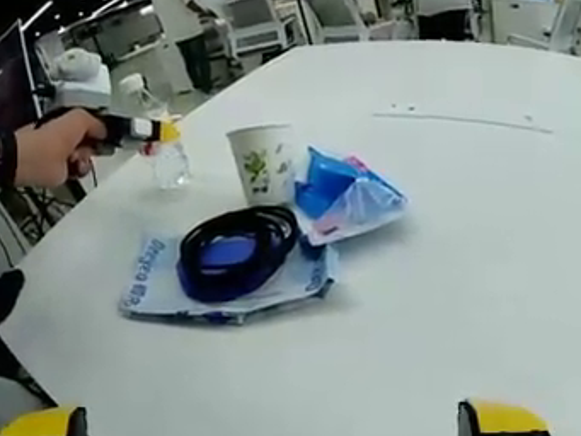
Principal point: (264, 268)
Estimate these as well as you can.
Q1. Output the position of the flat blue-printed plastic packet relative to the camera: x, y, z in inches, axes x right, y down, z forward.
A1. [-4.0, 1.0, 13.7]

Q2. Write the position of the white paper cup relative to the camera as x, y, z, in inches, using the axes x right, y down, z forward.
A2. [-0.2, -3.6, 13.5]

